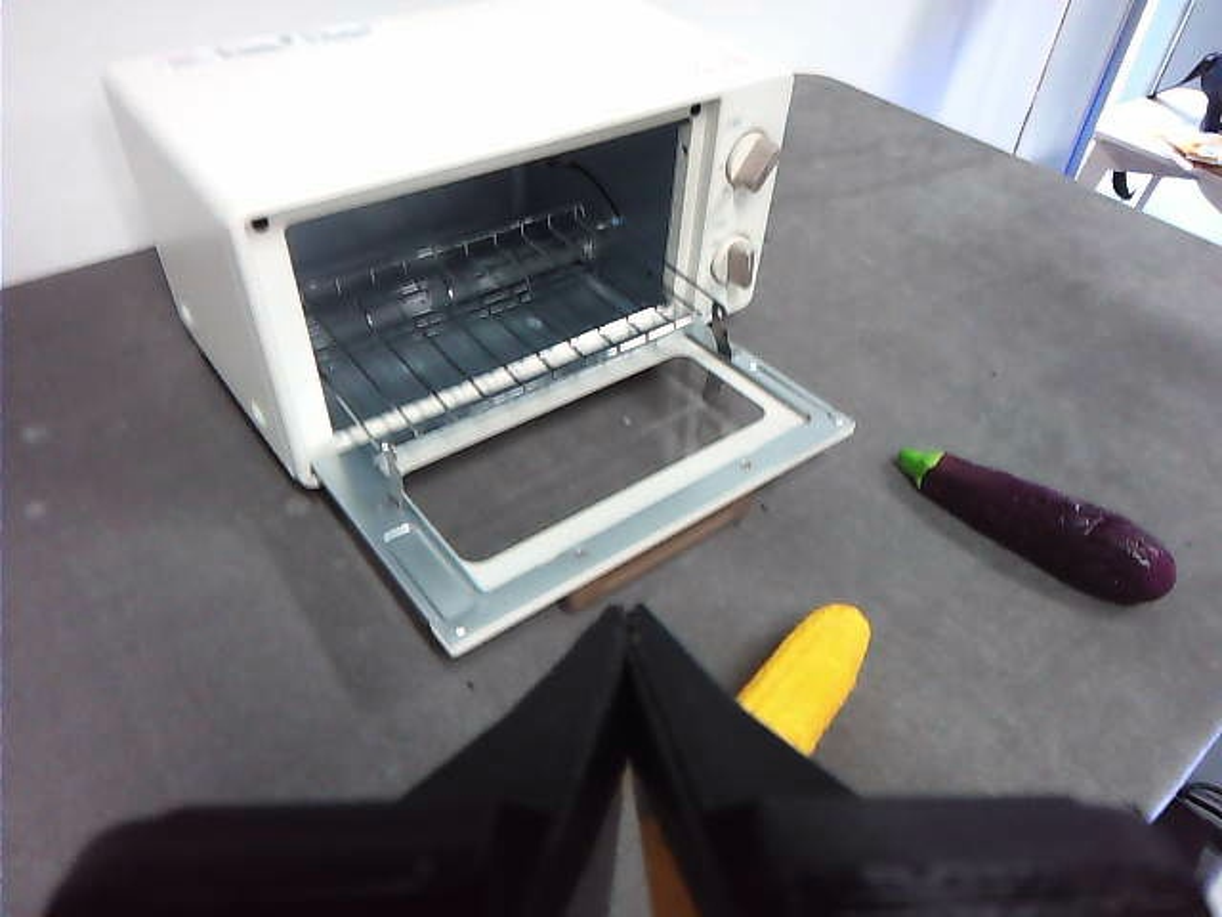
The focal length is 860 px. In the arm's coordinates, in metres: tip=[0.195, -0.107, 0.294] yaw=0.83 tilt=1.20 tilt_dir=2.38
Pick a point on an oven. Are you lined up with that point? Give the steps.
Oven: pixel (438, 98)
Where the gripper would land if lowered straight down: below the picture
Offset right in the picture ≈ -0.101 m
Offset up in the picture ≈ 0.419 m
Picture right, in the arm's axes = (cos(yaw), sin(yaw)) = (cos(0.83), sin(0.83)) = (0.675, 0.738)
Picture up, in the arm's axes = (-sin(yaw), cos(yaw)) = (-0.738, 0.675)
Move = offset right × picture right + offset up × picture up = -0.101 × (0.675, 0.738) + 0.419 × (-0.738, 0.675) = (-0.377, 0.208) m
New position = tip + move = (0.195, -0.107) + (-0.377, 0.208) = (-0.182, 0.101) m
Distance to move = √((-0.377)² + 0.208²) = 0.431 m
Lined up (within 0.02 m)? 0.431 ≥ 0.02, so no
